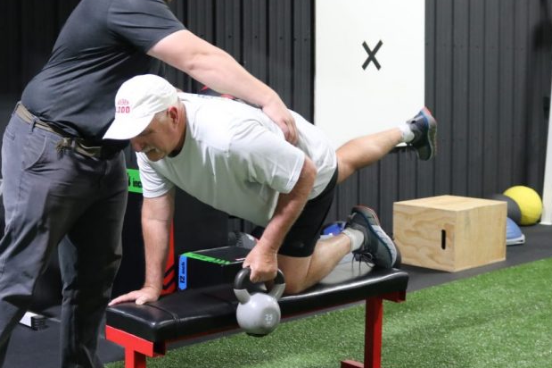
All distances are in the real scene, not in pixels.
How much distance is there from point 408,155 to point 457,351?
2692 millimetres

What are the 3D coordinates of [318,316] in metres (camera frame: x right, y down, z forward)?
(0.18, 0.57, 3.88)

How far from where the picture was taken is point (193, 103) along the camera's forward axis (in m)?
2.44

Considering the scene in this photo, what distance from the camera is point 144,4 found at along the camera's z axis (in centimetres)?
241

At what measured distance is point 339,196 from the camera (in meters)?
5.41

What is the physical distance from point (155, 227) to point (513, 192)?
4538 millimetres

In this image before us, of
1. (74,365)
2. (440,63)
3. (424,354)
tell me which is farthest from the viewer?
(440,63)

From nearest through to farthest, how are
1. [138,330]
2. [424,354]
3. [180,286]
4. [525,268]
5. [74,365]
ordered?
[138,330] → [74,365] → [424,354] → [180,286] → [525,268]

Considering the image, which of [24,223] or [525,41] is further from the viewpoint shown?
[525,41]

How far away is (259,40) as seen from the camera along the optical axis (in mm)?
4904

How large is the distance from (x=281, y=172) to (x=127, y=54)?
57cm

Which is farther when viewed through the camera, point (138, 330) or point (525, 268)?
point (525, 268)

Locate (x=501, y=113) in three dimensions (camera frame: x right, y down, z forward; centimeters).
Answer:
(170, -53, 678)

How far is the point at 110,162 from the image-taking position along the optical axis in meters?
2.64

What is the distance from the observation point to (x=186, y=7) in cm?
452

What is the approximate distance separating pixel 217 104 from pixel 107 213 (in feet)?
1.80

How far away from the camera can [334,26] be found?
5.26m

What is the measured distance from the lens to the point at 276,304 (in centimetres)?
240

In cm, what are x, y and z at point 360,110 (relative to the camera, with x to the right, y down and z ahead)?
(52, -45, 545)

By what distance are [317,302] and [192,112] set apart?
71 centimetres

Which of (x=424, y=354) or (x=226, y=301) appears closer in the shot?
(x=226, y=301)

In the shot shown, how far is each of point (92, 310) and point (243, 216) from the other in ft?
1.87

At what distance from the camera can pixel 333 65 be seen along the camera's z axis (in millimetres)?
5264
